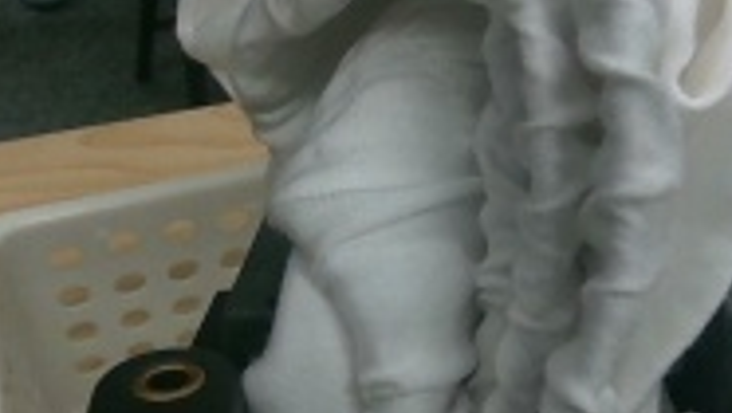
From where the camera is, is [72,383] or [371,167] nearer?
[371,167]

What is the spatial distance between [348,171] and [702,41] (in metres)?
0.033

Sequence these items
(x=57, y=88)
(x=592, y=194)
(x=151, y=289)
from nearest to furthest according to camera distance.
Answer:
(x=592, y=194)
(x=151, y=289)
(x=57, y=88)

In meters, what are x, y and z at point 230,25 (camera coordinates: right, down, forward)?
(-0.015, -0.020, 0.096)

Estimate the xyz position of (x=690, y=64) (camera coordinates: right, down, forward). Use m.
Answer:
(0.026, -0.011, 0.067)

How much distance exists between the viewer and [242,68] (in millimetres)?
94

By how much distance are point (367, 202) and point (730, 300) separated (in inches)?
1.30

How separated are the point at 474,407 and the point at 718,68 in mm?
35

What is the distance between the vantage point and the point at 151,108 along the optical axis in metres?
1.298

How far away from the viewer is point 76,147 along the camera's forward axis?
34.7 cm

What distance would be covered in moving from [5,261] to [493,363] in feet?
0.555

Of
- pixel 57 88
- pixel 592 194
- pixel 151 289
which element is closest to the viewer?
pixel 592 194

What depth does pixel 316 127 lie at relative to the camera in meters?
0.086

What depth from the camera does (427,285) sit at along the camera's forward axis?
0.077 meters

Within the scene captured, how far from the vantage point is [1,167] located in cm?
33.6

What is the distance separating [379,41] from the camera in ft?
0.280

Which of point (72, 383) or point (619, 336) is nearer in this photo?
point (619, 336)

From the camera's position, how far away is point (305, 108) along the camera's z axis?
3.74 inches

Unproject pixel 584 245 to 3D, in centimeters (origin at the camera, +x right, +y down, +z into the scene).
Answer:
(1.8, 0.3, 6.8)

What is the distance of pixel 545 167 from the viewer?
0.067 meters

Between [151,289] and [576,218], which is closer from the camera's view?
[576,218]
